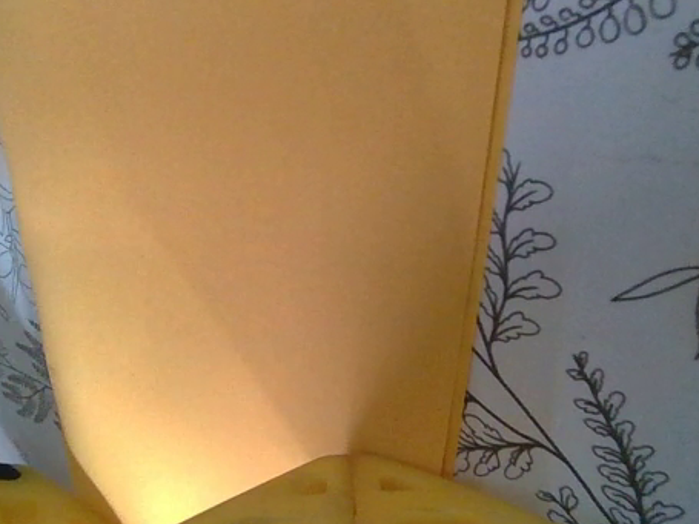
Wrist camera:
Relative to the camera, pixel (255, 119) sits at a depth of eight centimetres.
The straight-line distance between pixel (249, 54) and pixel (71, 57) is four centimetres.
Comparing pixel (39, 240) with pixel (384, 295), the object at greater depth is pixel (39, 240).
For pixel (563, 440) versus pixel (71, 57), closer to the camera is pixel (563, 440).
